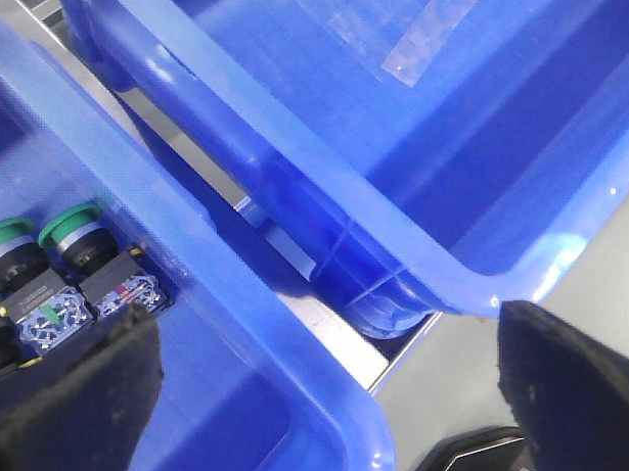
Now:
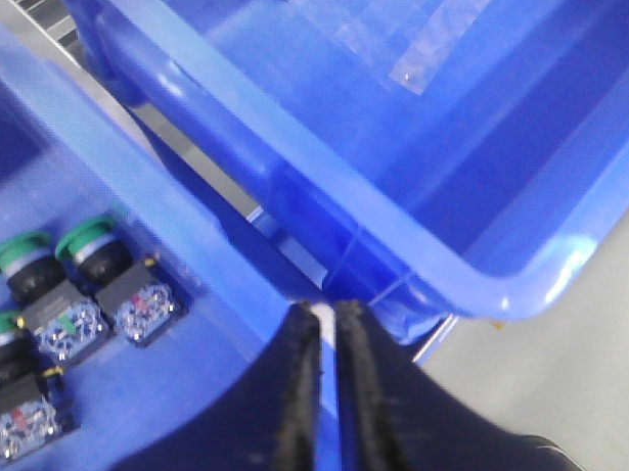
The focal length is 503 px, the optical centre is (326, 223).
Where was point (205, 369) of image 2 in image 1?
[190, 359]
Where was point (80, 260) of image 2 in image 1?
[64, 247]
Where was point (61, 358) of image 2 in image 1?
[44, 348]
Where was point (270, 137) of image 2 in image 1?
[261, 127]
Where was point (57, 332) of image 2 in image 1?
[40, 322]
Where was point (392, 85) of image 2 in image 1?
[384, 76]
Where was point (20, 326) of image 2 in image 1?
[2, 315]
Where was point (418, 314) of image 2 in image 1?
[406, 309]
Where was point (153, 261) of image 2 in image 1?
[140, 250]
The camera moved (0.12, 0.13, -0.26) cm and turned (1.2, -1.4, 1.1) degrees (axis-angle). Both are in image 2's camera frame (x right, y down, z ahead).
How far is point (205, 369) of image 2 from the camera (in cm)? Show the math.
Match in image 1: (190, 359)
Lens distortion: small
Without the rotation = (190, 359) rotated by (-1.2, 1.4, -1.1) degrees = (205, 372)
Parallax in y = 372 - 369 = 3 px, too small to triangulate
Depth by eye ≈ 31.1 cm
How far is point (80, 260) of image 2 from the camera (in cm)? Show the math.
Match in image 1: (64, 247)
Lens distortion: small
Without the rotation = (64, 247) rotated by (-1.2, 1.4, -1.1) degrees = (80, 262)
Parallax in y = 262 - 260 = 2 px, too small to triangulate
Depth by eye ≈ 29.2 cm
